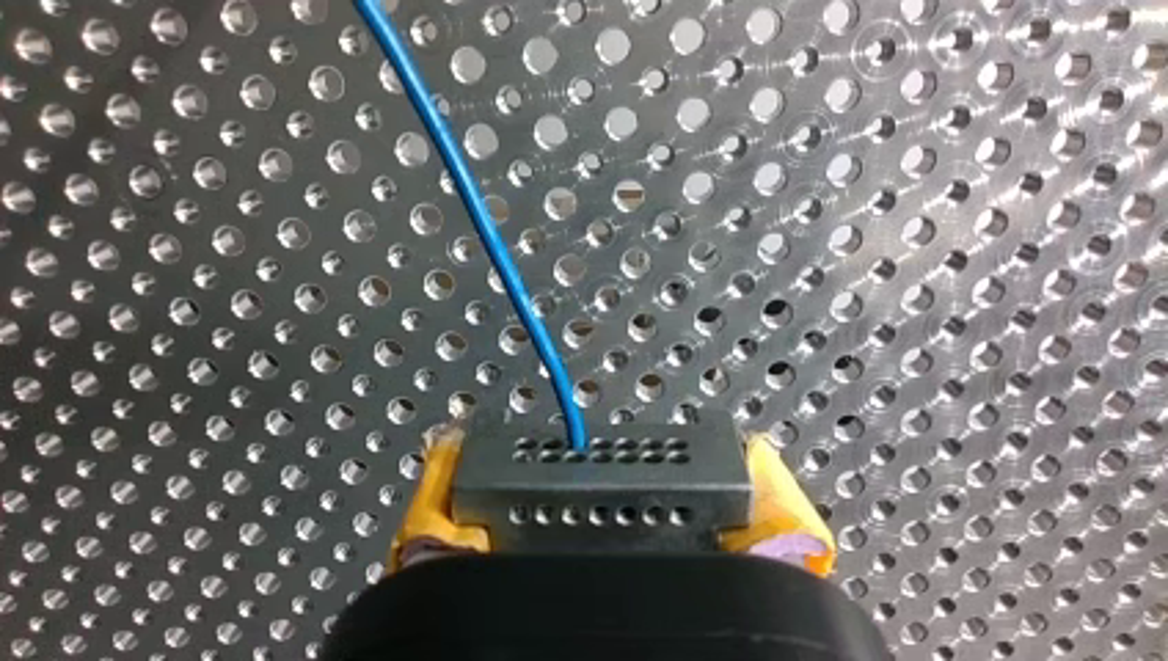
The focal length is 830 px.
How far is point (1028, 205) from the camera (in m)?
0.23
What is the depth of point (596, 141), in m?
0.23
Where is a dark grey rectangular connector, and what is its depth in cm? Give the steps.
Location: (637, 494)
Endpoints: (455, 484), (747, 480)
Apparent size = √((747 − 455)² + (484 − 480)²) = 292 px
True size ≈ 4.0 cm
Depth = focal length × true size / apparent size = 830 × 4.0 / 292 = 11.4 cm
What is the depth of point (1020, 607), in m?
0.28
